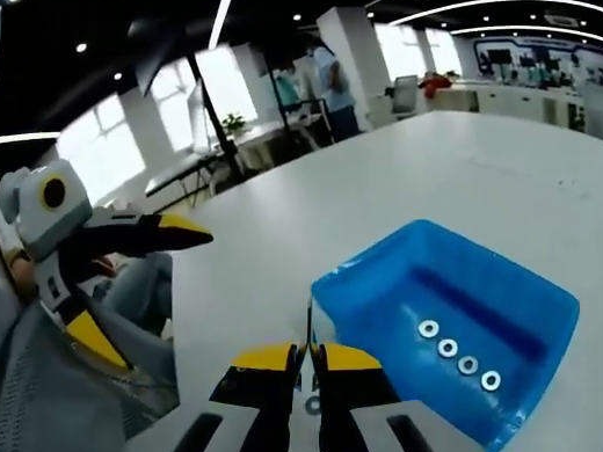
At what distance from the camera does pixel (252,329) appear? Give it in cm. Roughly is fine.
22 centimetres.
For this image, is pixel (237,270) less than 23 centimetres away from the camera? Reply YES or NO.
NO.
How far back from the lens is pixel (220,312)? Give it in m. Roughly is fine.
0.26 metres.
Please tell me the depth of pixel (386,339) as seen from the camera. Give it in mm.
169 millimetres.
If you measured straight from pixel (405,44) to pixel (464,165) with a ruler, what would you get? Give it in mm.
5263 millimetres.
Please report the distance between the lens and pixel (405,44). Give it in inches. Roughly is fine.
146 inches.
